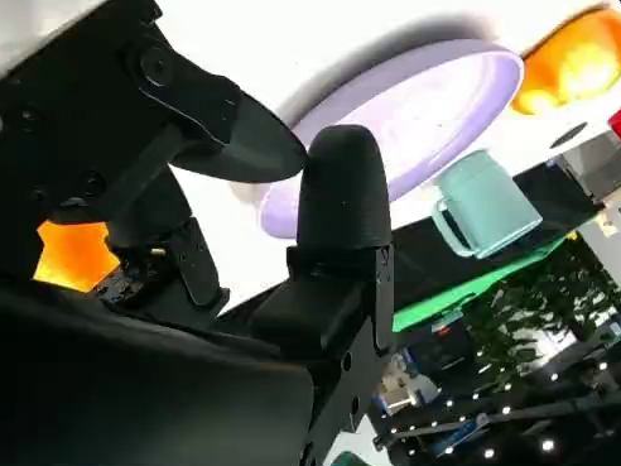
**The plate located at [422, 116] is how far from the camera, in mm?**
approximately 350 millimetres

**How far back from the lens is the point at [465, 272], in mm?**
approximately 1020 millimetres

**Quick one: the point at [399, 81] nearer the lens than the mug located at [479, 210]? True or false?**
true

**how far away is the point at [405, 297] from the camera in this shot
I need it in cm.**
approximately 95.1 centimetres

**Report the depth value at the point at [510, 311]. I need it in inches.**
approximately 153.3 inches

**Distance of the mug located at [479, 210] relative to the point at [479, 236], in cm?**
approximately 2.7 centimetres

